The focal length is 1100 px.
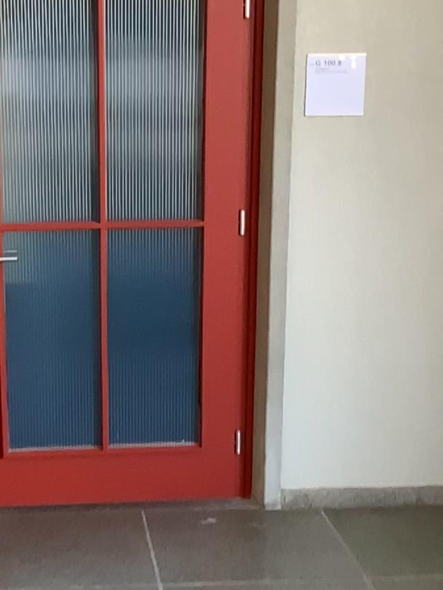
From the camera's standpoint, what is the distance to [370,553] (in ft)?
12.8

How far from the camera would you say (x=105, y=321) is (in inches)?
164

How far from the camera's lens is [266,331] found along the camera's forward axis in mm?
4167

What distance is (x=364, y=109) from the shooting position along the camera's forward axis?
4.08 meters

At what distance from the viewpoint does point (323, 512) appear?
4.26m

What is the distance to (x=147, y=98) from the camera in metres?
4.02

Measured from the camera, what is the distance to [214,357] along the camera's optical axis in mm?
4197

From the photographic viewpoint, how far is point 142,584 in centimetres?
361

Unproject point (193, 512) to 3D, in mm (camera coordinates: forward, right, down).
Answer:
(4232, -106, 838)

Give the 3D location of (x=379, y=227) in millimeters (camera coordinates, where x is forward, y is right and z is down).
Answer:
(4174, 584, -247)

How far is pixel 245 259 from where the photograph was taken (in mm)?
4135
